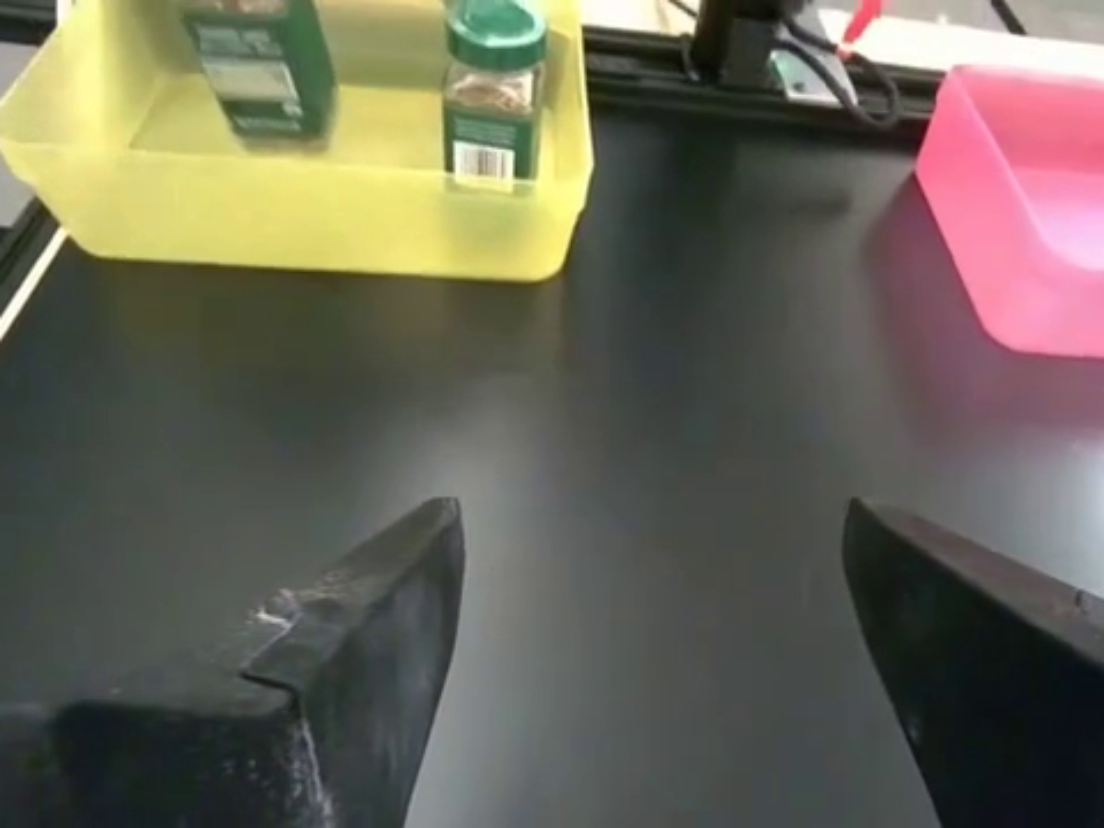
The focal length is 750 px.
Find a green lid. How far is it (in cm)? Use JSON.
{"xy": [495, 35], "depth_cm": 31.7}
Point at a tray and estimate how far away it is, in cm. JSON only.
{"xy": [1082, 173], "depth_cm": 51.1}
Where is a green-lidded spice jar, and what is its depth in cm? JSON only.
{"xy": [254, 35], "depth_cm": 35.7}
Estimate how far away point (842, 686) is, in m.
0.278
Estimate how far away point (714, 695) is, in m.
0.270
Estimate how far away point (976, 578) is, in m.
0.078
